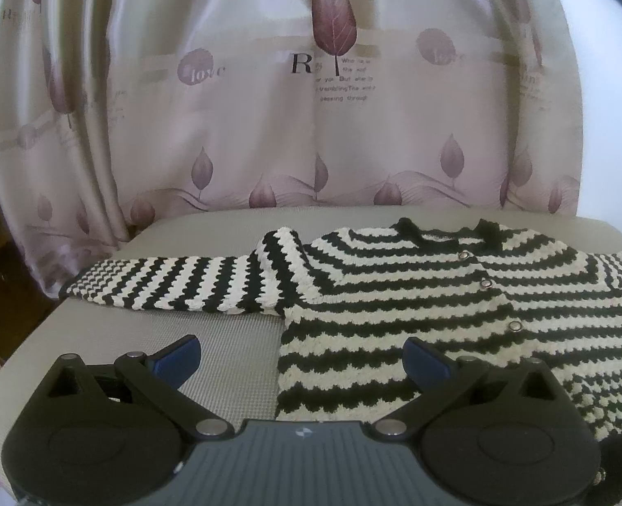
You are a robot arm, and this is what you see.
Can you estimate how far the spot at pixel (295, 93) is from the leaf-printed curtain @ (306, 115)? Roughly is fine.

5 centimetres

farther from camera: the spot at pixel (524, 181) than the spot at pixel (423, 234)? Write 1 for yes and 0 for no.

1

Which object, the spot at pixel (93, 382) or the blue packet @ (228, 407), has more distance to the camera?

blue packet not visible

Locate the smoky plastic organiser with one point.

not found

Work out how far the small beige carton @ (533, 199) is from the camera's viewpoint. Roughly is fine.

can't see any small beige carton

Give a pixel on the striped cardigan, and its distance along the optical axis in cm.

(429, 304), 30 centimetres

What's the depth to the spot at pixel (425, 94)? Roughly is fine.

50 centimetres

